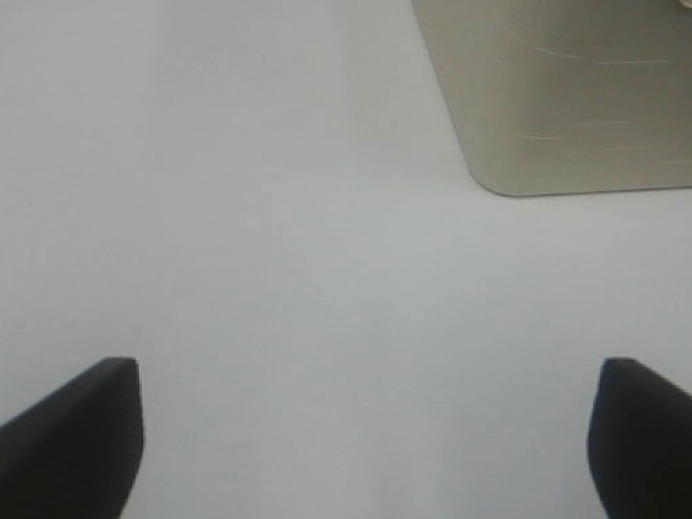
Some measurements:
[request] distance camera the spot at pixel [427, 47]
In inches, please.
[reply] about 22.4 in
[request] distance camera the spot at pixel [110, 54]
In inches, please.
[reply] about 21.7 in
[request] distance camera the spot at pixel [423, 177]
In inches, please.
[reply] about 19.1 in
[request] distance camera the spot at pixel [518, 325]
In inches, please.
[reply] about 16.2 in
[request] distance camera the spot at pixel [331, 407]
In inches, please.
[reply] about 14.7 in
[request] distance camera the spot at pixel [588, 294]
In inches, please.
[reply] about 16.9 in
